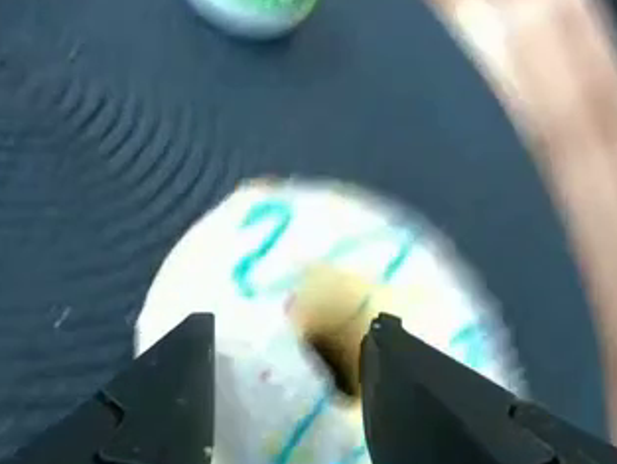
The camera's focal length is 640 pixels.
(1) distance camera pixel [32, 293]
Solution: It's roughly 13.2 centimetres from the lens.
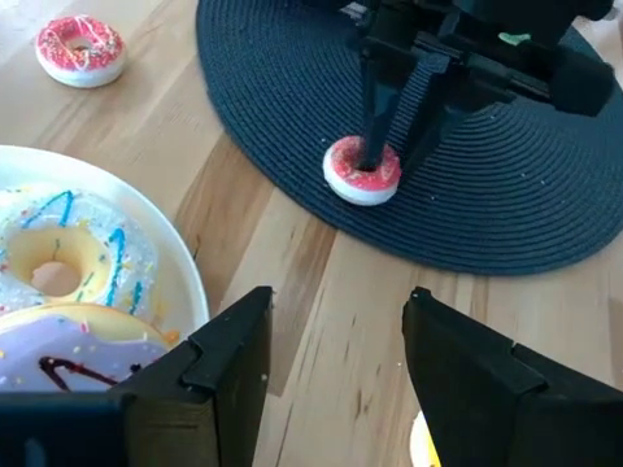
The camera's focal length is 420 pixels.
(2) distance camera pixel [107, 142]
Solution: It's roughly 24.9 centimetres from the lens.
